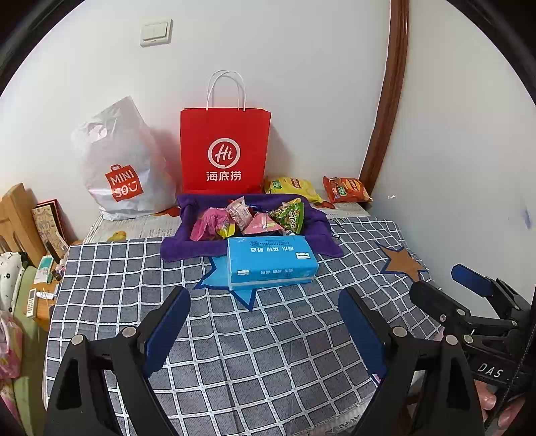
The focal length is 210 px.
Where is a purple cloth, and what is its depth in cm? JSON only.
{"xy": [179, 247], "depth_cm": 38.5}
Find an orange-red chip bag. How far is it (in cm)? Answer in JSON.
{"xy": [348, 189], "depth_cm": 71.2}
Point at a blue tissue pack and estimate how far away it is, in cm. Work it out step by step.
Location: (257, 261)
Opposite edges: (227, 264), (315, 259)
Size in pixels = √((315 − 227)² + (264 − 259)²) = 88 px
Real size ≈ 15.6 cm
Depth = focal length × real size ÷ size in pixels = 210 × 15.6 ÷ 88 = 37.2 cm
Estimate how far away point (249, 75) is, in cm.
46.4
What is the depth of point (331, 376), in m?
0.24
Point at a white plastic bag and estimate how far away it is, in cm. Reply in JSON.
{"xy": [125, 174], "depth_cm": 41.1}
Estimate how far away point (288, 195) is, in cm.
61.0
